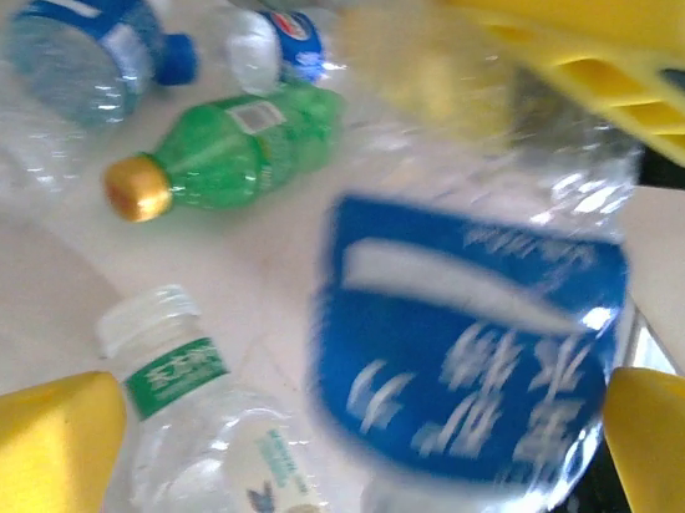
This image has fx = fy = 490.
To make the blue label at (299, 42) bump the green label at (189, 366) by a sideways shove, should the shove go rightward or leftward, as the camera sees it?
Leftward
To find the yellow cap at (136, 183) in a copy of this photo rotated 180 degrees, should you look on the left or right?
Right
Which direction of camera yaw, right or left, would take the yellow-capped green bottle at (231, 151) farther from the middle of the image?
Right
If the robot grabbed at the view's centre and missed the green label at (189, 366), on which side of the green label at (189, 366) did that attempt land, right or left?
Right
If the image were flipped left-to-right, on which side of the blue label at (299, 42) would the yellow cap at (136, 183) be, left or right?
Right
